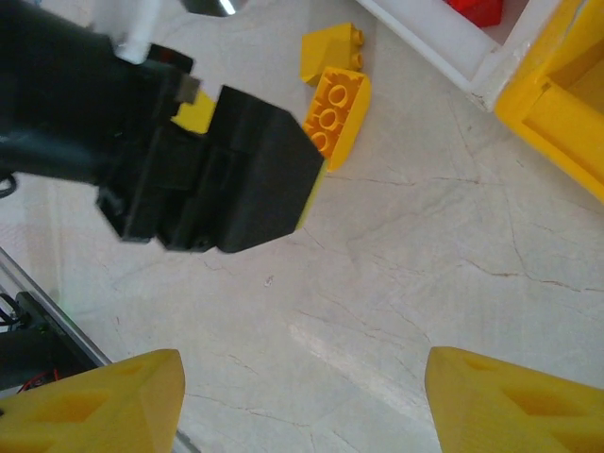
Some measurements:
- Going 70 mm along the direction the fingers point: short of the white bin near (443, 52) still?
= yes
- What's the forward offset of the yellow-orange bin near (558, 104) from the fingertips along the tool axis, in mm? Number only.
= 96
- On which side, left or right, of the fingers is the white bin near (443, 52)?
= right
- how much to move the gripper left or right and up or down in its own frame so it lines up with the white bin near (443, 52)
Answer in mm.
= right: 74 and up: 70
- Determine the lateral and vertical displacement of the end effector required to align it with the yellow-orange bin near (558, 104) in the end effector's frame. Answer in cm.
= right: 10.9 and up: 5.1
